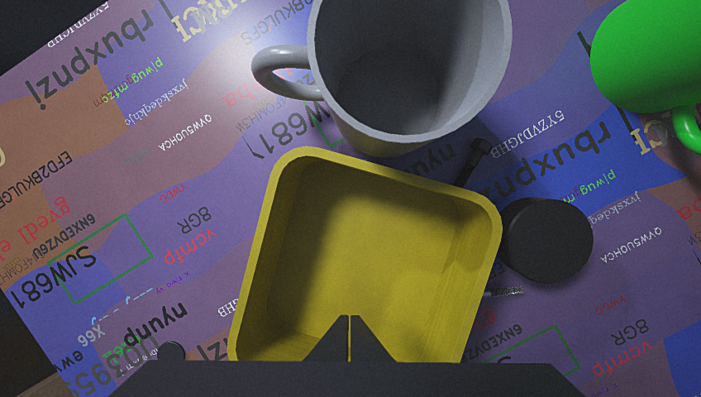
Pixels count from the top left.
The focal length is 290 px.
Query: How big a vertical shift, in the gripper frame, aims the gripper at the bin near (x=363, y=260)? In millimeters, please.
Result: Up by 6 millimetres
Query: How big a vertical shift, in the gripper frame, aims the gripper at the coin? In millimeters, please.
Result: Down by 72 millimetres
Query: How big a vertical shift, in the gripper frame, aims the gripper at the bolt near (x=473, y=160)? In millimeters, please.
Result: Up by 80 millimetres
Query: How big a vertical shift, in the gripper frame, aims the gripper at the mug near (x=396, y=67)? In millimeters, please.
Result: Up by 146 millimetres
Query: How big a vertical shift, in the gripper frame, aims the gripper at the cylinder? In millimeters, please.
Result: Up by 27 millimetres
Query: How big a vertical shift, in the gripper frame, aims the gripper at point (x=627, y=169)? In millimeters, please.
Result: Up by 74 millimetres
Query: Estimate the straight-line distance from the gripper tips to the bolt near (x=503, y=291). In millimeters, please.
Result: 135 millimetres
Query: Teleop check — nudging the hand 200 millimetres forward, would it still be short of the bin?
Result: No
